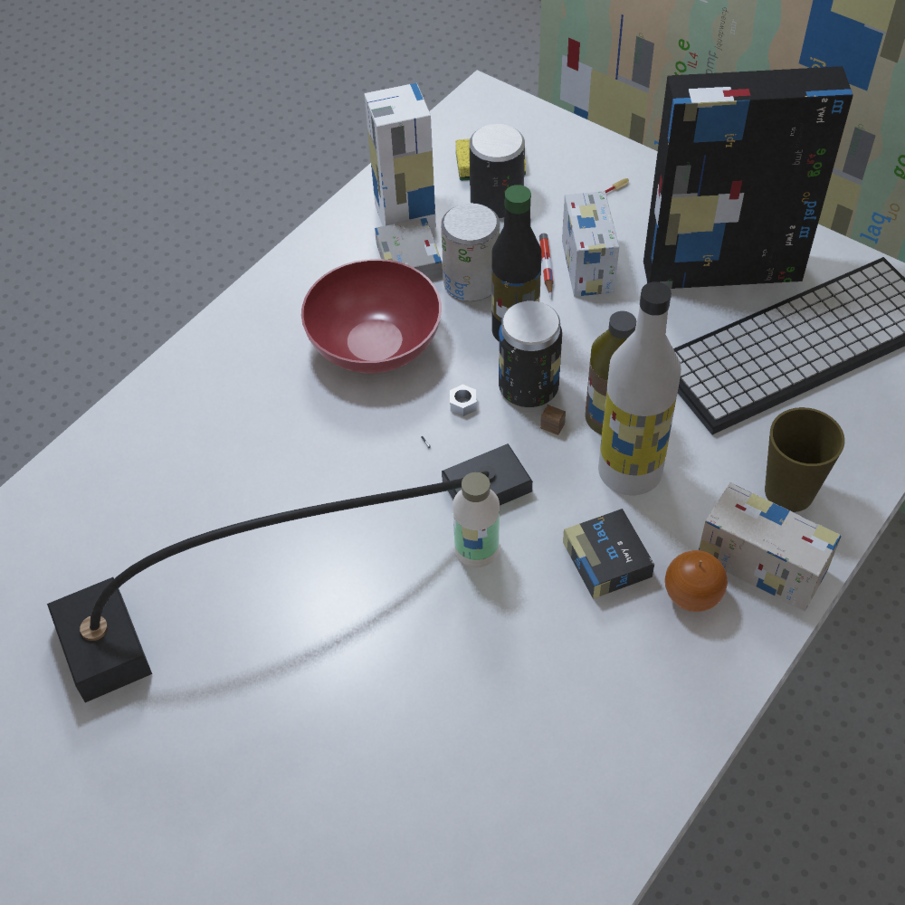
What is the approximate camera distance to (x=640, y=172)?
1845mm

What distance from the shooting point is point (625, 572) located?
56.10 inches

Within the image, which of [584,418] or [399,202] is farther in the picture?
[399,202]

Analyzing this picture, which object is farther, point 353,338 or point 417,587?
point 353,338

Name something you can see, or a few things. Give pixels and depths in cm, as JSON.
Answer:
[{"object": "marker", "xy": [547, 262], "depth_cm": 172.8}, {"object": "box", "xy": [401, 155], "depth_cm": 167.2}]

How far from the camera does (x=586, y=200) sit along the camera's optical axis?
169.2 centimetres

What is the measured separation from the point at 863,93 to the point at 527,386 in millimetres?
690

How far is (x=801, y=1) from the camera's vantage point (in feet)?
5.844

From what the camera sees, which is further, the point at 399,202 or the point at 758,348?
the point at 399,202

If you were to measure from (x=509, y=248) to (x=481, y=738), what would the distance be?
0.567 m

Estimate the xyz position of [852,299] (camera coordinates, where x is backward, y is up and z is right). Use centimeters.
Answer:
(-167.0, 19.6, 51.2)

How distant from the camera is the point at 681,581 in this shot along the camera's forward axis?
1388 mm

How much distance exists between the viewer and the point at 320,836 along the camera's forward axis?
1288 millimetres

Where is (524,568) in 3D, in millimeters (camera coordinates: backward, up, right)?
(-1464, -130, 81)

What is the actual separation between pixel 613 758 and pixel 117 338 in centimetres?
166.7

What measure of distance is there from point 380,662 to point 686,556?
0.347 metres

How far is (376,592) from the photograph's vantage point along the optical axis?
4.761ft

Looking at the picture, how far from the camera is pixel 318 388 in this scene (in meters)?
1.626
